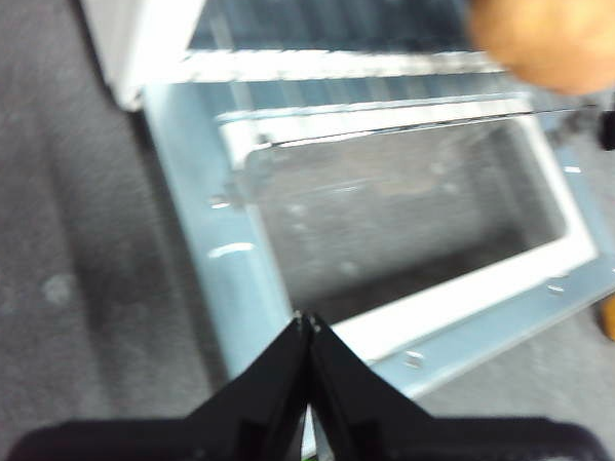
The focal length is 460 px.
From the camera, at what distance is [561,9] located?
220 millimetres

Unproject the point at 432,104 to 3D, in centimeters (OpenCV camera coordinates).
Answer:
(7.8, -7.8, 29.0)

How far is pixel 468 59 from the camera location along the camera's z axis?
29.5 centimetres

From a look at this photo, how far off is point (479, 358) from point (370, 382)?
171 mm

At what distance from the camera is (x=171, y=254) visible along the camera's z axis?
0.23 meters

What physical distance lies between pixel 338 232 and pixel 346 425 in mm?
205

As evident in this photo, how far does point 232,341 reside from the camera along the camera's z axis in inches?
7.11

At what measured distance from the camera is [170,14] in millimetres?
166

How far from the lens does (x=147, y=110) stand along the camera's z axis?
0.655 ft

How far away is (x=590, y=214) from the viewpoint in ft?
1.08

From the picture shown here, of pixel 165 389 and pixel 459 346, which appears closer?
pixel 165 389

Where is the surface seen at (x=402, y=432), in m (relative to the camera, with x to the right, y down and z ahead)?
(0.011, 0.024, 0.055)

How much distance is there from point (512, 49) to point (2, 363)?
27.2 cm

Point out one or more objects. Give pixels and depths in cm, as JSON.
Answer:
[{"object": "potato", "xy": [556, 33], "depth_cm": 22.5}]

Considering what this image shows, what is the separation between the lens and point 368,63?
254 millimetres

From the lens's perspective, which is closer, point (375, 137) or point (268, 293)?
point (268, 293)

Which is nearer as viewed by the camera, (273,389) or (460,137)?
(273,389)

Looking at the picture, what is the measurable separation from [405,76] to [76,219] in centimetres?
19.9
